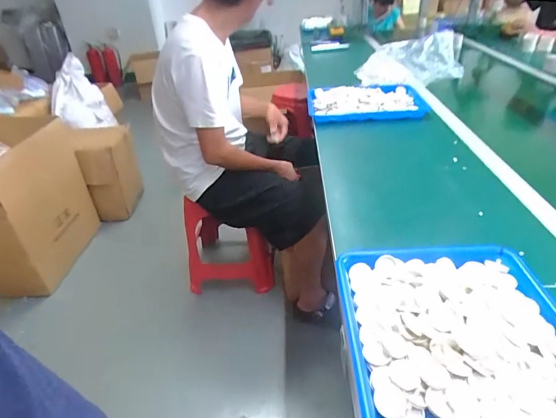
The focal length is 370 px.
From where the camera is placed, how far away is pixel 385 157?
0.99 metres

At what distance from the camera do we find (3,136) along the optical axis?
4.947ft

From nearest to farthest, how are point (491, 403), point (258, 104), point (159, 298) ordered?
point (491, 403) → point (258, 104) → point (159, 298)

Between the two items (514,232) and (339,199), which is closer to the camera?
(514,232)

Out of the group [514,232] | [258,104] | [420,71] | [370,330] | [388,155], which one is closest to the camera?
[370,330]

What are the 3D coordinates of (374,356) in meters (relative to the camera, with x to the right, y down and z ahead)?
(0.107, 0.163, 0.410)

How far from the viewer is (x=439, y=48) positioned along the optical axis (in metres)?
1.16

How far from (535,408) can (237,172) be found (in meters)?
0.97

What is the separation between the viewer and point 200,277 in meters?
1.53

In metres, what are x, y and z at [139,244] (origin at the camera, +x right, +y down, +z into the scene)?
(-0.731, 0.187, 1.957)

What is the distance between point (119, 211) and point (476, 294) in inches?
69.23

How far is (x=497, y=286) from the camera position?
0.49m

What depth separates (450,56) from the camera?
118.0 cm

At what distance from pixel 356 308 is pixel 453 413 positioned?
152mm

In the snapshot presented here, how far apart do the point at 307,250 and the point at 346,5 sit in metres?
1.44

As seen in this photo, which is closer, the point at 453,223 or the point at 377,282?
the point at 377,282

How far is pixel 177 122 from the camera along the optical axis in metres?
1.21

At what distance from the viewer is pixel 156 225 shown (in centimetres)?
190.2

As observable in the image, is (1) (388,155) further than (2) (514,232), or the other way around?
(1) (388,155)

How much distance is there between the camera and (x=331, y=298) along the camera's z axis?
4.197ft

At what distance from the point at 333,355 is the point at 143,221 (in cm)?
120.2

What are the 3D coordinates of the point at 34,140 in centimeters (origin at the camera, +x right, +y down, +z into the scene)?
(-101.5, -28.8, 155.1)

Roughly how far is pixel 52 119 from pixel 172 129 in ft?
2.06
